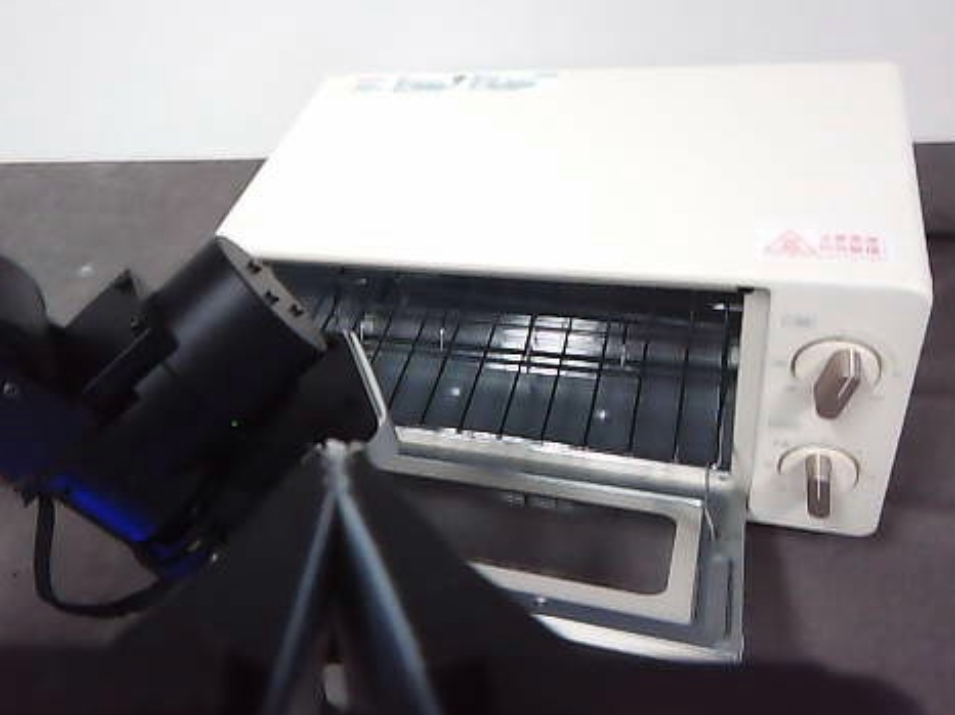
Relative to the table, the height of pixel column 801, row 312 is 0.189 m.
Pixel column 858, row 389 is 0.145 m above the table.
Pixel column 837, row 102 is 0.206 m above the table.
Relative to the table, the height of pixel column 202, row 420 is 0.276 m.
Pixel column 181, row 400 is 0.285 m above the table.
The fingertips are 0.392 m off the table.
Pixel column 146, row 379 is 0.295 m above the table.
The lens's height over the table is 0.495 m.
